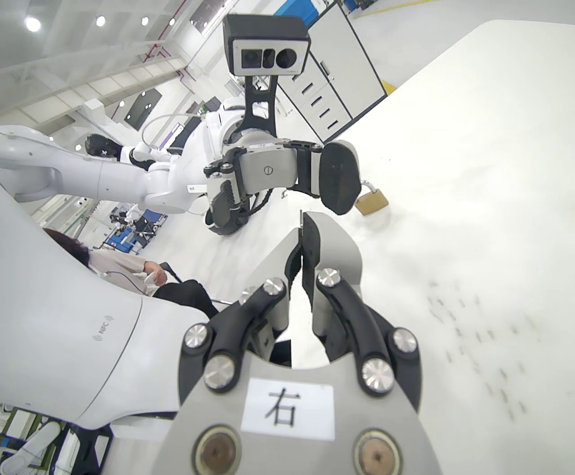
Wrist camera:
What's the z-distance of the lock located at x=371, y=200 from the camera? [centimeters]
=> 32.7
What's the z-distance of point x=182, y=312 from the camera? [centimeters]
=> 41.3
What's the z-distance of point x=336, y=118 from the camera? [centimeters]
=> 221.1
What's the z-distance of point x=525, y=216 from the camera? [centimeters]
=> 19.5
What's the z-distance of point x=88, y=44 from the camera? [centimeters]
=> 336.1
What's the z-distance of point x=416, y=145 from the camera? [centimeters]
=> 35.5
